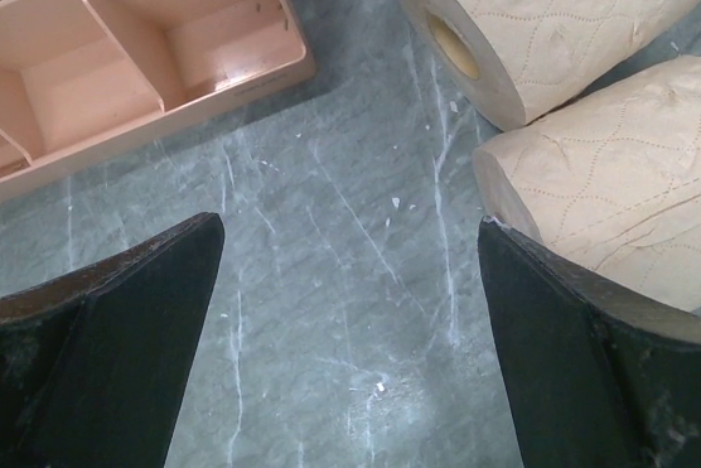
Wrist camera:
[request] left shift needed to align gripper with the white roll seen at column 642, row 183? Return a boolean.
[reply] False
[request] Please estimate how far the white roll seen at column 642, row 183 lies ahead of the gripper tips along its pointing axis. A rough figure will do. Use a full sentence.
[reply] The approach-axis offset between the TCP and the white roll seen at column 642, row 183 is 4 cm.
